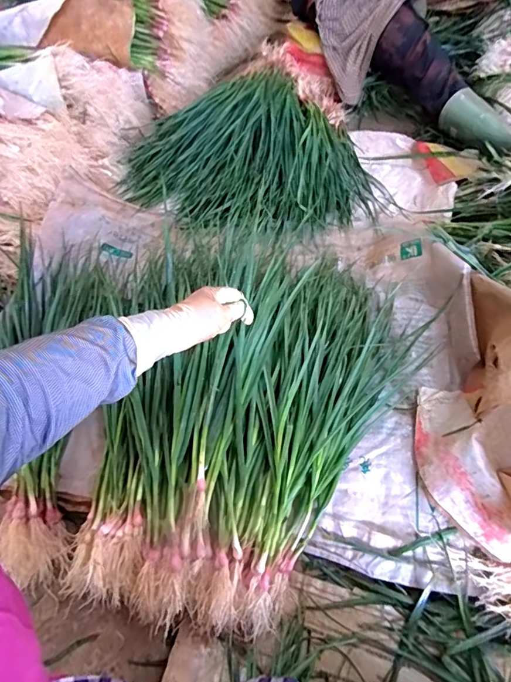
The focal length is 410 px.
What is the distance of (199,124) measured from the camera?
109.7 cm

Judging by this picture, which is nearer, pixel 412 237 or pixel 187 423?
pixel 187 423

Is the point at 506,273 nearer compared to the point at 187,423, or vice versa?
the point at 187,423

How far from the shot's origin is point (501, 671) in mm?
528

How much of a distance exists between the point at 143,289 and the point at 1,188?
14.03 inches

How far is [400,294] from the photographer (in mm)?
813

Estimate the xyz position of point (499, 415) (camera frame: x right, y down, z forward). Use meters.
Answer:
(0.350, 0.106, 0.581)

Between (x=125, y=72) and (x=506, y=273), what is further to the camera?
(x=125, y=72)

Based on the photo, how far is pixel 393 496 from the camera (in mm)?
635

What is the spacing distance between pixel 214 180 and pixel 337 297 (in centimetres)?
47.2

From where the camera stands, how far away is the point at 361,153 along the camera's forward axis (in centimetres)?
117.9

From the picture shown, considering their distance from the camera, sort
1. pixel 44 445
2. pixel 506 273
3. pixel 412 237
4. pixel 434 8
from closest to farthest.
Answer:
pixel 44 445, pixel 506 273, pixel 412 237, pixel 434 8

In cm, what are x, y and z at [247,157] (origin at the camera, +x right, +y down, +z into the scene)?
(-1.9, -45.1, 99.6)

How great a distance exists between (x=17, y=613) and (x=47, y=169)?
917 millimetres

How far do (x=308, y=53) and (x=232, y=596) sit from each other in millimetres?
1528

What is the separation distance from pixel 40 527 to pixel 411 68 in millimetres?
1435

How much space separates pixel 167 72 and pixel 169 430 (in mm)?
1155

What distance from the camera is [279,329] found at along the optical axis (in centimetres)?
68.2

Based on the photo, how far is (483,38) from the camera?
1.37 meters

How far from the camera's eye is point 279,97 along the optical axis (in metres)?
1.07

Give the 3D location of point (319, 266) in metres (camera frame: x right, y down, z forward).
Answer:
(0.141, -0.165, 0.896)

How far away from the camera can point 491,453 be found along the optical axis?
1.945 ft

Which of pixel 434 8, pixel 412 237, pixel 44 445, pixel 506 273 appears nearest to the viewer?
pixel 44 445
